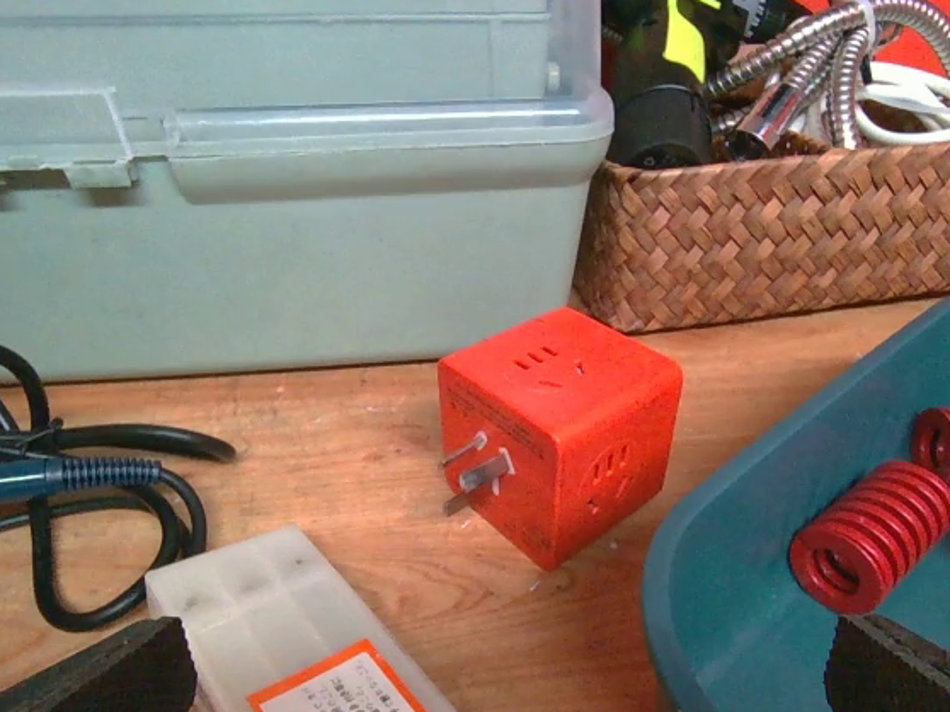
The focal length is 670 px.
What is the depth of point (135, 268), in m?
0.27
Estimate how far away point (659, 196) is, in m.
0.30
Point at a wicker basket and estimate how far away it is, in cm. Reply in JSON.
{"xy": [811, 232], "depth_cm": 32.3}
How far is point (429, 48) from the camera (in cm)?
24.2
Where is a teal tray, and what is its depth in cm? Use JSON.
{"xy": [739, 661], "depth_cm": 19.3}
